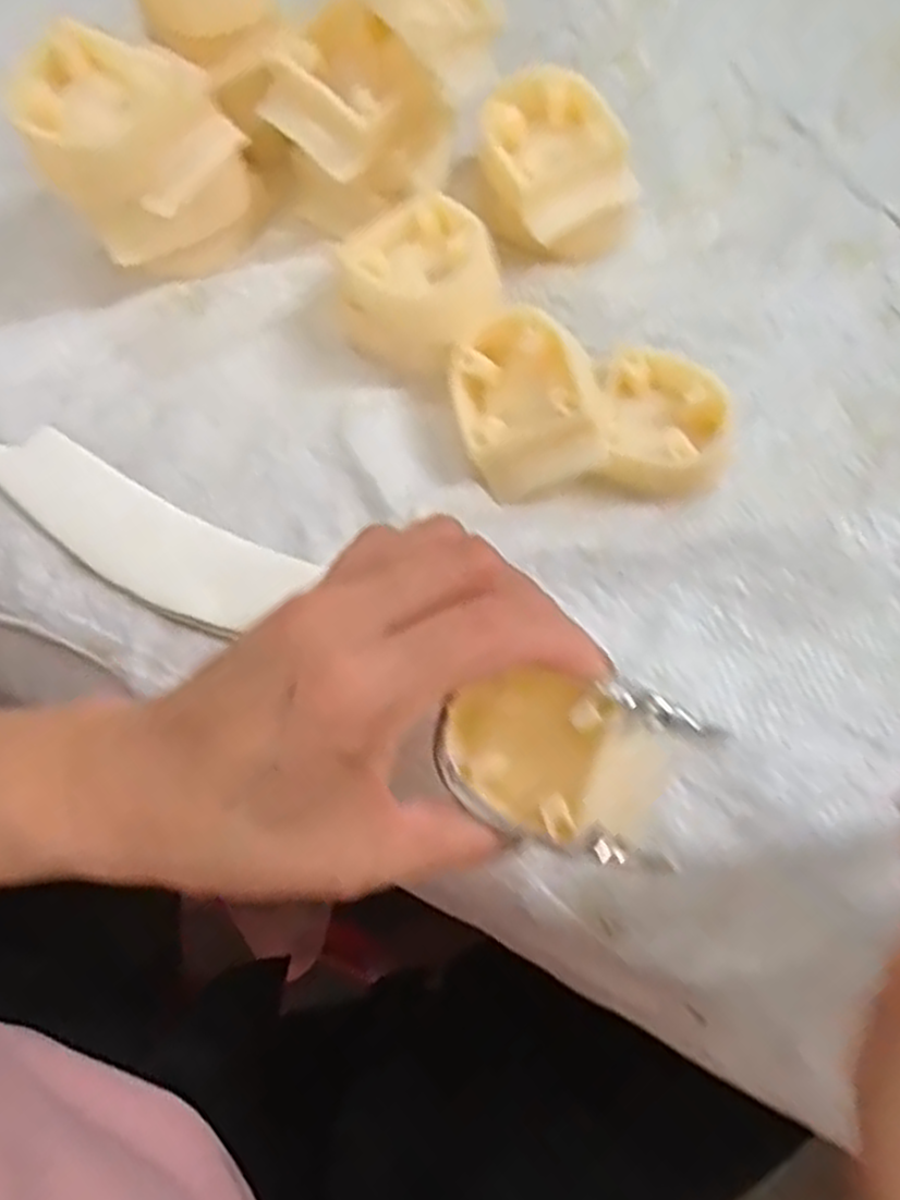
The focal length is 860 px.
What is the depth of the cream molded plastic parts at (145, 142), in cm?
31.4
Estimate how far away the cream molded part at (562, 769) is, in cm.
23.2
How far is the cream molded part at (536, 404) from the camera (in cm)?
30.7
